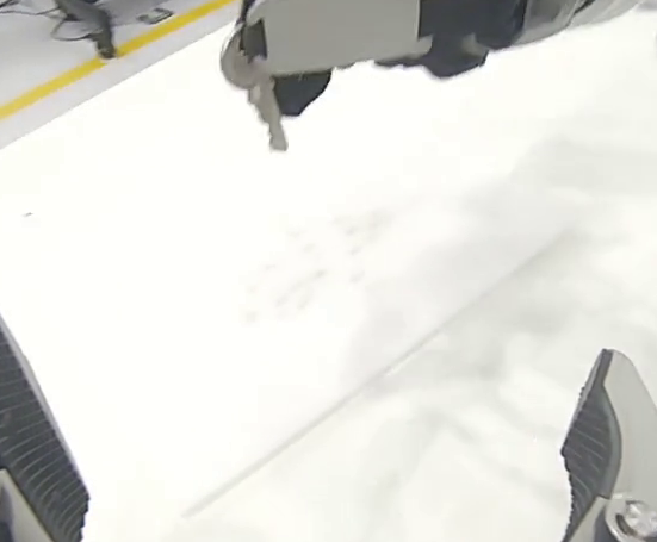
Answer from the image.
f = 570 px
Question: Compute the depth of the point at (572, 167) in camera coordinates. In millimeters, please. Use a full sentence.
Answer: Relative to the camera, the point at (572, 167) sits at a depth of 418 mm.

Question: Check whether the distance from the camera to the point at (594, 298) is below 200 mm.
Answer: No

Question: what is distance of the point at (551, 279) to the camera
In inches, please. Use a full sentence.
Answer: Looking through the camera, the point at (551, 279) is about 13.6 in away.

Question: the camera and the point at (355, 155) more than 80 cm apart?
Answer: No

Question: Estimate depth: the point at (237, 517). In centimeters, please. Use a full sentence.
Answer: In camera coordinates, the point at (237, 517) has a depth of 25.3 cm.

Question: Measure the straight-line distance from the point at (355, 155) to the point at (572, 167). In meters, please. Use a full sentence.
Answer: The direct distance between the point at (355, 155) and the point at (572, 167) works out to 0.157 m.

